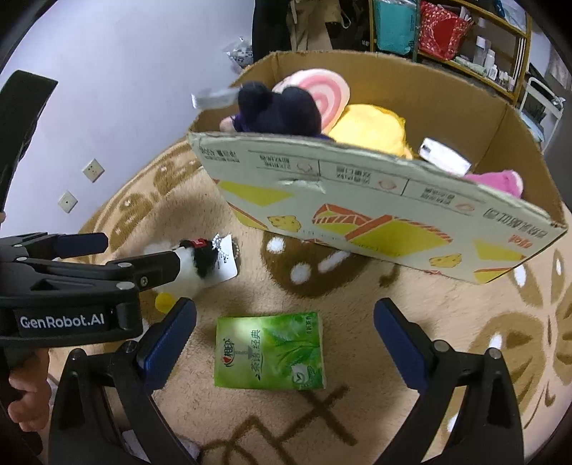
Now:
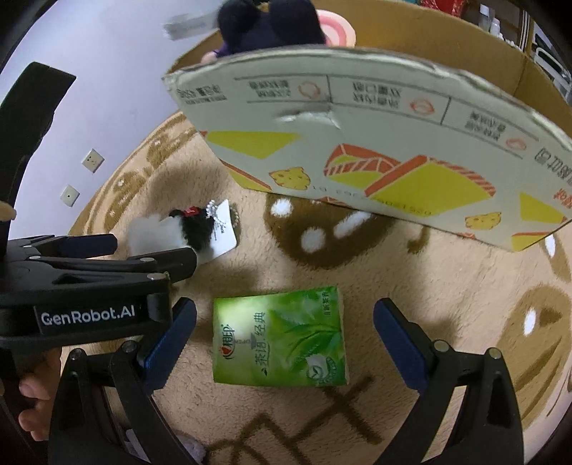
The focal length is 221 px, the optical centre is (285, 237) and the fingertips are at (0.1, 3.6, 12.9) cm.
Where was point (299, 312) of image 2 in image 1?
[287, 331]
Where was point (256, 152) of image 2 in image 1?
[258, 201]
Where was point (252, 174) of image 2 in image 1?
[253, 216]
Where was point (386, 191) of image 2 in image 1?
[362, 237]
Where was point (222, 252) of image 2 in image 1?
[224, 279]
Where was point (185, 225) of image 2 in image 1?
[196, 255]
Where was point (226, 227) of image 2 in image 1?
[228, 258]
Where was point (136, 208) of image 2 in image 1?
[144, 231]
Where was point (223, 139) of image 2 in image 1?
[232, 188]
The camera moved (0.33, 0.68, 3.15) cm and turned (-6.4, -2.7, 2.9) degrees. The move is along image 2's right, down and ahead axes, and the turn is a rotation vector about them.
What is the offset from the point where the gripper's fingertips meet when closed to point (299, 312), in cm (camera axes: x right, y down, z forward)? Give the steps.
Match in image 1: (287, 331)
Lens distortion: small
Without the rotation = (287, 331) rotated by (6.4, 2.7, -2.9) degrees = (301, 303)
Shift in y = 303 - 312 = -9 px, too small to triangulate
Depth ≈ 10.5 cm
Right of the camera = (x - centre x) * depth / focal length = (299 - 285) * 10.5 / 221 = 0.7 cm
Down from the camera = (y - centre y) * depth / focal length = (312 - 237) * 10.5 / 221 = 3.6 cm
From the fingertips = (right, down, depth) - fingertips = (0.7, 3.6, 10.5) - (0.1, 3.6, 12.9) = (0.6, 0.0, -2.4) cm
Between the fingers? yes
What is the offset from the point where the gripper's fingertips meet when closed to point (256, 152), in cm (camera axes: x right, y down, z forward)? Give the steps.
Match in image 1: (258, 201)
Lens distortion: too large to triangulate
Depth ≈ 11.6 cm
Right of the camera ≈ -1.6 cm
Down from the camera ≈ -4.7 cm
From the fingertips = (right, down, depth) - fingertips = (-1.6, -4.7, 11.6) - (0.1, 3.6, 12.9) = (-1.7, -8.3, -1.3) cm
Between the fingers? no
